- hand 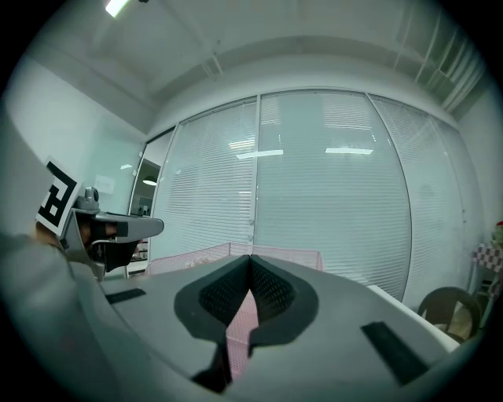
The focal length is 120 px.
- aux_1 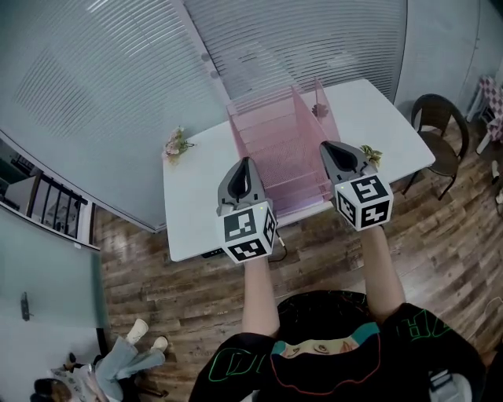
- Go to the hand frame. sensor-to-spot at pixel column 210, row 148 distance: 99.1 cm
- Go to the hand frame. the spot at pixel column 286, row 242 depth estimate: 63.6 cm
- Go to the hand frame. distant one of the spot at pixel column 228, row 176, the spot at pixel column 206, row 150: the spot at pixel column 206, row 150
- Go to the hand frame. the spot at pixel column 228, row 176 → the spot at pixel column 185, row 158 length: 57.8 cm
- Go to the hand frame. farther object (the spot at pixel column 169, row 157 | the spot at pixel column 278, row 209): the spot at pixel column 169, row 157
